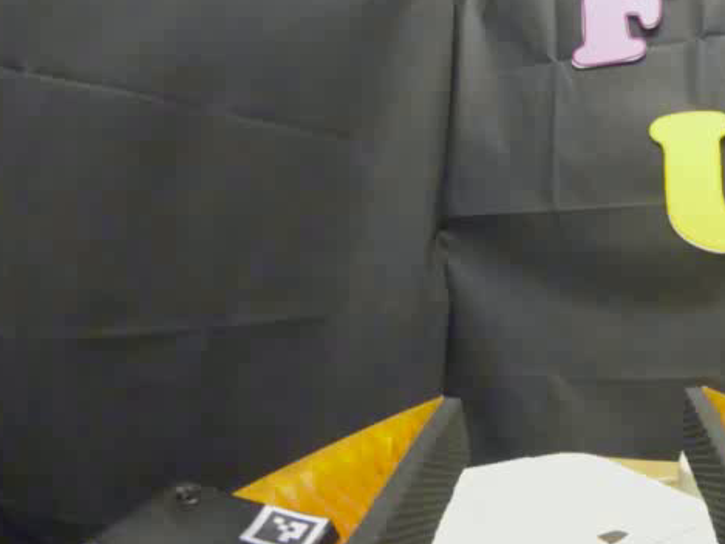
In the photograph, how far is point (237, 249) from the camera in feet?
2.900

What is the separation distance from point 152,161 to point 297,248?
34.3cm

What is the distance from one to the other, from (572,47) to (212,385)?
1123 mm

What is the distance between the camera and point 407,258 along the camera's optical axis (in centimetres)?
116.6

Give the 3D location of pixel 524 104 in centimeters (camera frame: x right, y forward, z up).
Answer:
(36.5, 104.2, 44.6)

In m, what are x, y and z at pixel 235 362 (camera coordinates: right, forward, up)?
(-0.244, 0.882, -0.189)

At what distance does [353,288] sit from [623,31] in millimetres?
896

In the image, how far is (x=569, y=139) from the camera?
957 mm

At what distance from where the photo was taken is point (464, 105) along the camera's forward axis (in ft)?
3.821

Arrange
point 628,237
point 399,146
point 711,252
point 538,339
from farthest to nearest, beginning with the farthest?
point 399,146 → point 538,339 → point 628,237 → point 711,252

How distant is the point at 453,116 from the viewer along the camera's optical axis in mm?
1186

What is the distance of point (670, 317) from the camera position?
0.807 meters

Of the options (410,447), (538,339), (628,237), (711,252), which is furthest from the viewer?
(538,339)

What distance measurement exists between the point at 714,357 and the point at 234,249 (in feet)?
3.001

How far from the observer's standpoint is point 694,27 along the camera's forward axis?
2.455 ft

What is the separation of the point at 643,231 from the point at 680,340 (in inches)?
10.39

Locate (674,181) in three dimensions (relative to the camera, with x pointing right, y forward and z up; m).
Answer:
(0.592, 0.788, 0.189)

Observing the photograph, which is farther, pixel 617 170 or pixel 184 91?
pixel 617 170

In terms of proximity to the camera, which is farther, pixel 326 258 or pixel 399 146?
pixel 399 146

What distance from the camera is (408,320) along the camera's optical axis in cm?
116.3

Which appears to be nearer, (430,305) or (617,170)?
(617,170)

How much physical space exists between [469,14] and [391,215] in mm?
699

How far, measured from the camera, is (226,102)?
836mm
